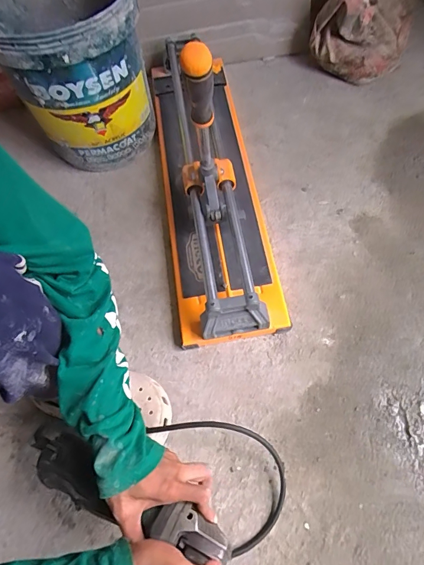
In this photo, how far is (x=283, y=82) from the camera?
0.989m

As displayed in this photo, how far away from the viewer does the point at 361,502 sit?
1.810 ft

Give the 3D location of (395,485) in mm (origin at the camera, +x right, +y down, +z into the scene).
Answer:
(289, 318, 555)

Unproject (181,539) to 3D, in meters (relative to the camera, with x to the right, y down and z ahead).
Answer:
(-0.031, 0.279, 0.400)

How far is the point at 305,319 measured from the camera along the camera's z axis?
69.6 centimetres

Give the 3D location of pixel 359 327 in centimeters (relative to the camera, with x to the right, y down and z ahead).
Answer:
(28.0, 8.5, 67.7)

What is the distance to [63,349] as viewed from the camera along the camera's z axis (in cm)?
42.2

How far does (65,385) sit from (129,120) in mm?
604

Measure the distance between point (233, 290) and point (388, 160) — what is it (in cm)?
52.3

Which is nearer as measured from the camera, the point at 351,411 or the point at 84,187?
the point at 351,411

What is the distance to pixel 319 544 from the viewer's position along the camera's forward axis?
20.95 inches

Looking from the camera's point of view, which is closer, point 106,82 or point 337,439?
point 337,439

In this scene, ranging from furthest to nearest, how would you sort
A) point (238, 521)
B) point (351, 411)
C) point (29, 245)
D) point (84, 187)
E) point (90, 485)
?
point (84, 187)
point (351, 411)
point (238, 521)
point (90, 485)
point (29, 245)

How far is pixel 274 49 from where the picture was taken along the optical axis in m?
1.041

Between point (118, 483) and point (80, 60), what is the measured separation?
654 millimetres

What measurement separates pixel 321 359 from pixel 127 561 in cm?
43.0

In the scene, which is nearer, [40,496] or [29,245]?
[29,245]

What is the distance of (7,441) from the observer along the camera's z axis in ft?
2.123

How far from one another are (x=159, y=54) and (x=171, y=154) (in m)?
0.330

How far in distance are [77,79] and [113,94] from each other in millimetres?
69

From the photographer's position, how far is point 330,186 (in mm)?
832

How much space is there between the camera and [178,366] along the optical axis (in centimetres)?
67.6

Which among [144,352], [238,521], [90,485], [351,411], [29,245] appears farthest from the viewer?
[144,352]
